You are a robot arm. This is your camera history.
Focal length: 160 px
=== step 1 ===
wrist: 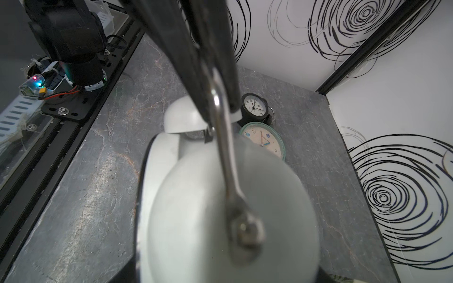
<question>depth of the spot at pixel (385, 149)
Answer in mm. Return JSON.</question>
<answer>{"result_mm": 473}</answer>
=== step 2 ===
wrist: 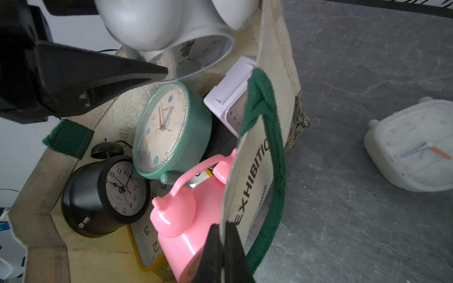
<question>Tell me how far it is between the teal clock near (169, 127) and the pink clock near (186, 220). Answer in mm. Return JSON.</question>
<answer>{"result_mm": 111}</answer>
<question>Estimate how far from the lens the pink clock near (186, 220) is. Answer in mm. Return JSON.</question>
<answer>{"result_mm": 119}</answer>
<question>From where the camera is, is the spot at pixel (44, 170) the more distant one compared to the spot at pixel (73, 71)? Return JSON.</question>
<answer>{"result": true}</answer>
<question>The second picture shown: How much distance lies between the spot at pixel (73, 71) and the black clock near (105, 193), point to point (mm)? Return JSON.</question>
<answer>{"result_mm": 136}</answer>
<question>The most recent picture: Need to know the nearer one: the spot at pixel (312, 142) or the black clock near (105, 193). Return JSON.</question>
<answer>{"result": "black clock near (105, 193)"}</answer>
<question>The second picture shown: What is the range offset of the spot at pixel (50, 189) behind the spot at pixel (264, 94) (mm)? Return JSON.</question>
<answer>{"result_mm": 93}</answer>
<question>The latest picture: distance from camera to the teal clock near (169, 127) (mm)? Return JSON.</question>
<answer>{"result_mm": 196}</answer>
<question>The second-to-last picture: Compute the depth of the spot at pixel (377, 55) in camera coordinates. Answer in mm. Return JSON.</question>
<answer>{"result_mm": 553}</answer>
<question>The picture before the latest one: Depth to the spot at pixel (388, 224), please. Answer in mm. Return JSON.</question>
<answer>{"result_mm": 430}</answer>
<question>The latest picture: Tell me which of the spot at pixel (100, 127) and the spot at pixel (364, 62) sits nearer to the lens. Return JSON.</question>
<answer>{"result": "spot at pixel (100, 127)"}</answer>
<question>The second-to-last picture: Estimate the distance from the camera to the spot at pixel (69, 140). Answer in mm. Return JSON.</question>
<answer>{"result_mm": 285}</answer>
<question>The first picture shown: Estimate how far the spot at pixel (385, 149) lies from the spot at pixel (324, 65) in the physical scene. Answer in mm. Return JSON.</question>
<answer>{"result_mm": 350}</answer>
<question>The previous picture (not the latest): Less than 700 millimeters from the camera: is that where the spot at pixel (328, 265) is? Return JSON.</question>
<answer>{"result": true}</answer>
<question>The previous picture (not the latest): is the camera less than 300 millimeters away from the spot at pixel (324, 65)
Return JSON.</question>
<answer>{"result": false}</answer>
